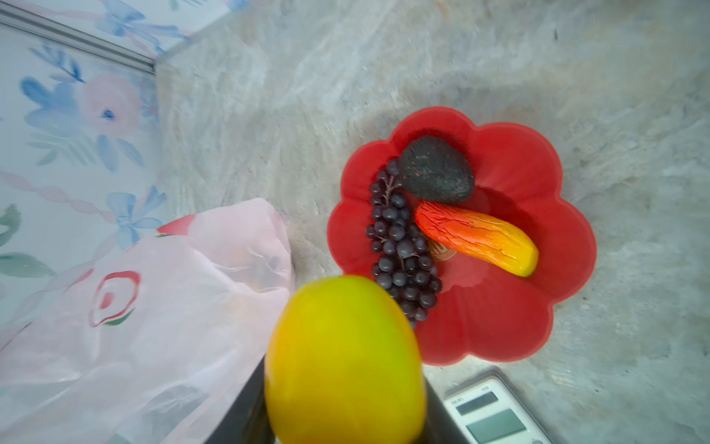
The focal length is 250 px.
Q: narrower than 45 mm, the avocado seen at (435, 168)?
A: no
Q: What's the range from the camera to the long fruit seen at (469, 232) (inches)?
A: about 9.8 in
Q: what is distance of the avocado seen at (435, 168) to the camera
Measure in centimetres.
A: about 24.6 cm
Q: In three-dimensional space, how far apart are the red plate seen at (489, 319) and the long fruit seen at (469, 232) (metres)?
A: about 0.093 m
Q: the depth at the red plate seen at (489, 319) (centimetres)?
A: about 26.3 cm
